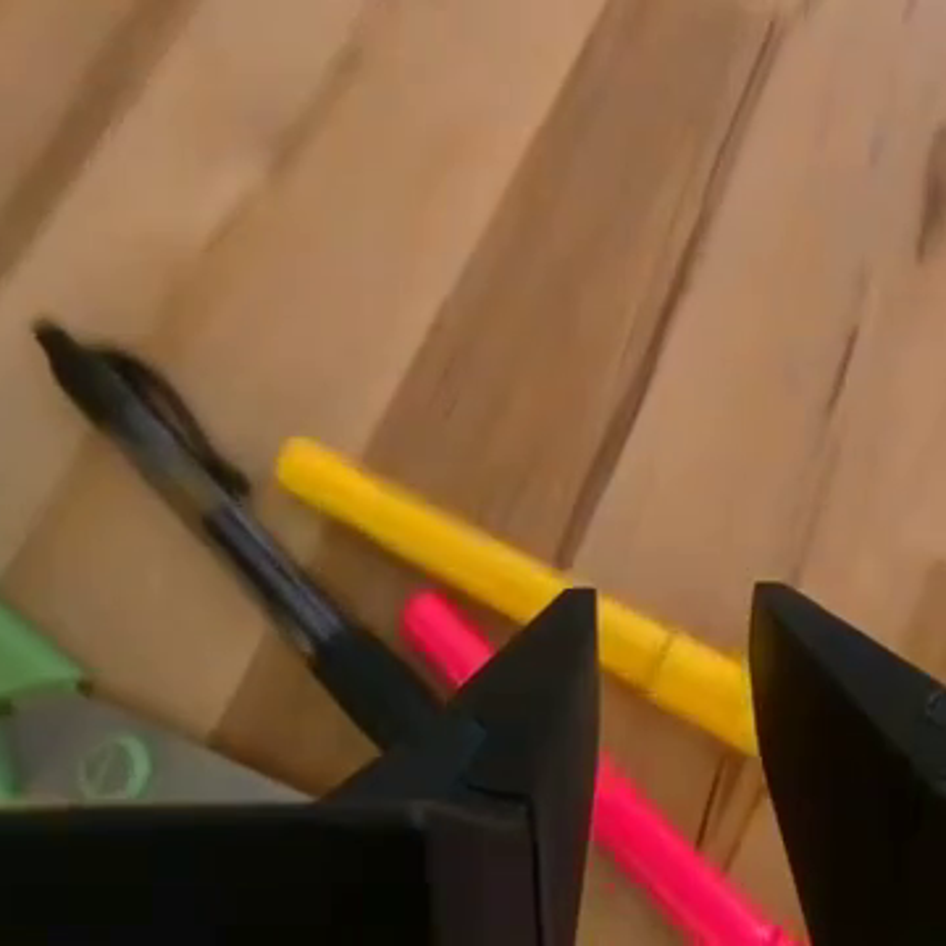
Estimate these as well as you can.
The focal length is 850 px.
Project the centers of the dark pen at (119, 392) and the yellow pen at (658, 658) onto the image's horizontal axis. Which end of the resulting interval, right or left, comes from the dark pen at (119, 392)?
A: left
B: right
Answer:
A
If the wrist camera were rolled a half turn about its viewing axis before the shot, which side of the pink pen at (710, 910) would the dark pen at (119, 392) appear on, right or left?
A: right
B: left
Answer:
A
